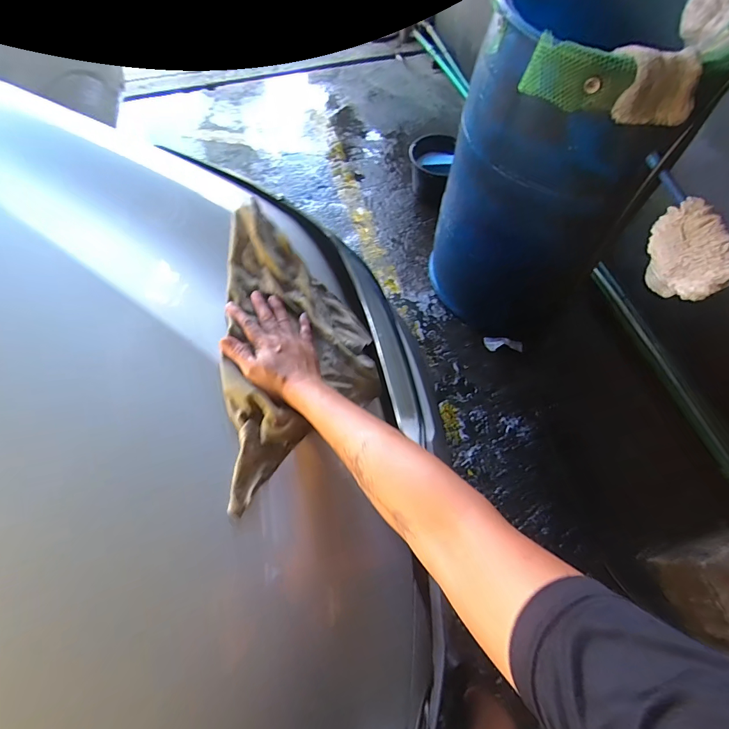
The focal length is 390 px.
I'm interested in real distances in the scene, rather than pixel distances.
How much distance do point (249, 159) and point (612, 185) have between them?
1.73 m

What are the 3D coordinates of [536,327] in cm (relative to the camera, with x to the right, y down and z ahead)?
(63.2, -13.5, 144.4)

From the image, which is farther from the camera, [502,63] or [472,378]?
[472,378]

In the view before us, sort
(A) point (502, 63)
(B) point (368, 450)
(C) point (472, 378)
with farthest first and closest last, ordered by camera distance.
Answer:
(C) point (472, 378), (A) point (502, 63), (B) point (368, 450)

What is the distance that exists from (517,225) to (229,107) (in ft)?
6.19

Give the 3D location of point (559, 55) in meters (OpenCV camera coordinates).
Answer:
(0.378, -0.599, 0.762)

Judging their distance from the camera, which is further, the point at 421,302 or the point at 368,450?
the point at 421,302

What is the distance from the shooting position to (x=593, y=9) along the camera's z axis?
103.6cm

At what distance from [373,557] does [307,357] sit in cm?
36.3

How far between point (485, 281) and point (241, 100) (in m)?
1.87

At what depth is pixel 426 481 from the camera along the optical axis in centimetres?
34.8

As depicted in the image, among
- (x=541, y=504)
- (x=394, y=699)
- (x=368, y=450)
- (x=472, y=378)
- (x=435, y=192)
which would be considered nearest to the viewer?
(x=368, y=450)

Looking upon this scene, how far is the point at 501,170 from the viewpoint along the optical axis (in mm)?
1014

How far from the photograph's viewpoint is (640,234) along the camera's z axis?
1.35 m

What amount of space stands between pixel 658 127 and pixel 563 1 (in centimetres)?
55.9

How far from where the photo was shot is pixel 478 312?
1535 mm

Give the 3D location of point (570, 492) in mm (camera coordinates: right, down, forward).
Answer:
(695, 434, 1330)

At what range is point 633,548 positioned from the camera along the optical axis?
1199 mm

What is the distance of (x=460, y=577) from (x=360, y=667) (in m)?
0.46

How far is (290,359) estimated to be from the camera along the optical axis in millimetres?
527

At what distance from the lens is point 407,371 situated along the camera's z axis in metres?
0.76

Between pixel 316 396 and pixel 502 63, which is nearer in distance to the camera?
pixel 316 396

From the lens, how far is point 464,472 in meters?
1.32
